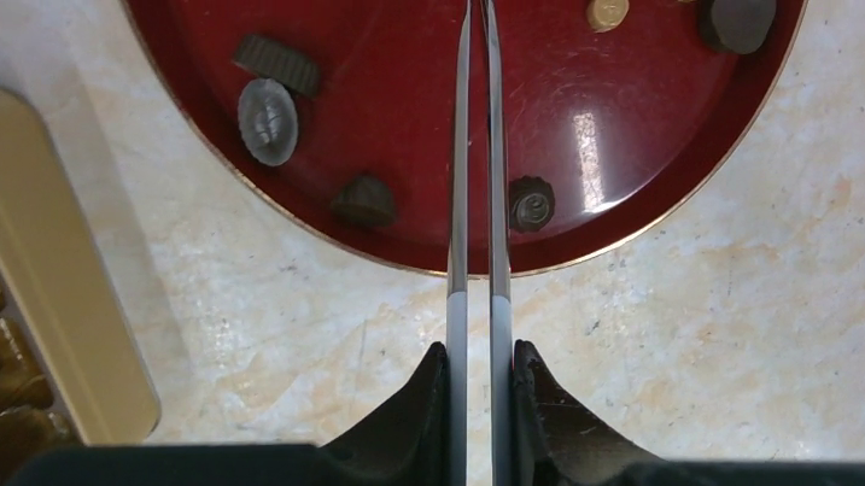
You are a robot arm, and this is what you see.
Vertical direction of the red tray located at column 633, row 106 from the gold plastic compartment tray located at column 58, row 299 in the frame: up
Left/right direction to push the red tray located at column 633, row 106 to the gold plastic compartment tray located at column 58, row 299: left.
